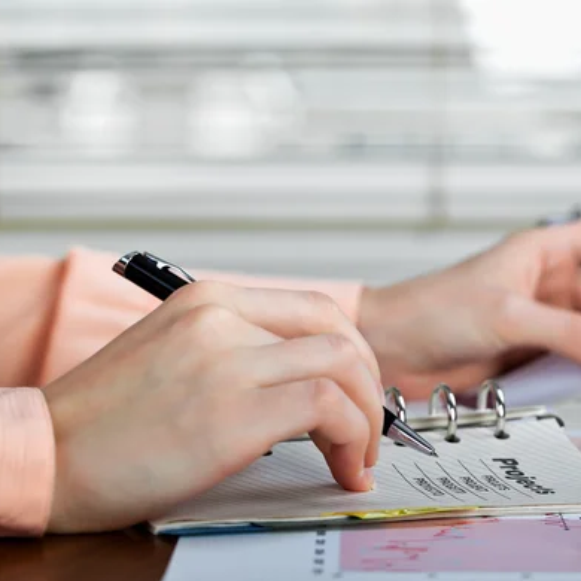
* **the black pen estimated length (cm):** 14.9
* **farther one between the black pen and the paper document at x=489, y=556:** black pen
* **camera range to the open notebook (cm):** 58.9
